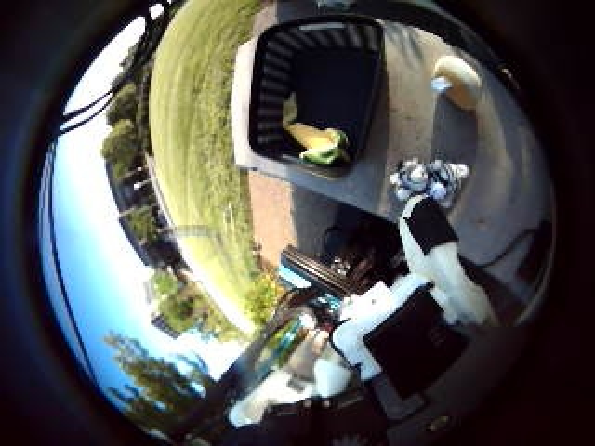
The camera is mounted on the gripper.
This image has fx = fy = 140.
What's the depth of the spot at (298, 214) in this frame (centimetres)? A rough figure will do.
130 cm.
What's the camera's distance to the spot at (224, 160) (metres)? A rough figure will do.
1.59 m.
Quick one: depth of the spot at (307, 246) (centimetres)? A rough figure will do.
142 cm.
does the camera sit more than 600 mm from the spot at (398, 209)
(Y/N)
N.
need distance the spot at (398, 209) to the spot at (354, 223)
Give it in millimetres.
309 mm.
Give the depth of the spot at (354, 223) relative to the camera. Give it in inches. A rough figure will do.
26 in.
